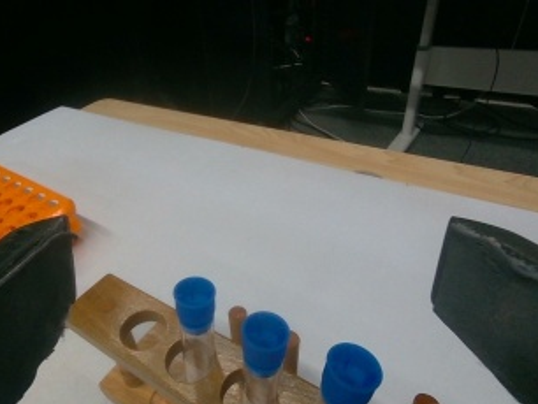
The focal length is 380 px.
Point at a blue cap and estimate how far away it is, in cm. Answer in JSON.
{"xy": [264, 327], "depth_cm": 13.3}
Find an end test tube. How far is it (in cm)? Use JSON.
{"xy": [194, 287], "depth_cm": 15.1}
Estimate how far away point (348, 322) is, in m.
0.270
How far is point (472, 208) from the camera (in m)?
0.351
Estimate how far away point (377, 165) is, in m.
0.461
